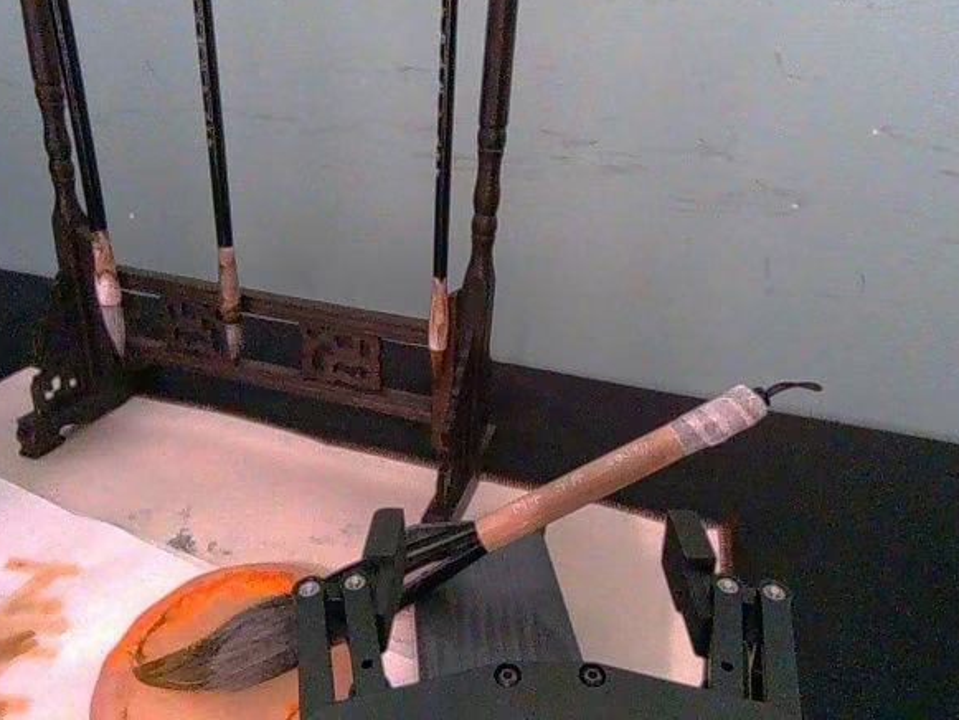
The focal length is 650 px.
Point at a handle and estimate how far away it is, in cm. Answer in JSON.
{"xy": [732, 413], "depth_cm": 23.2}
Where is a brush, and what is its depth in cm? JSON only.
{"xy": [251, 649], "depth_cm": 24.4}
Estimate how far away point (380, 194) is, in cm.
51.4
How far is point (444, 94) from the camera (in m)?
0.280
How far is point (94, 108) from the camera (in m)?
0.556
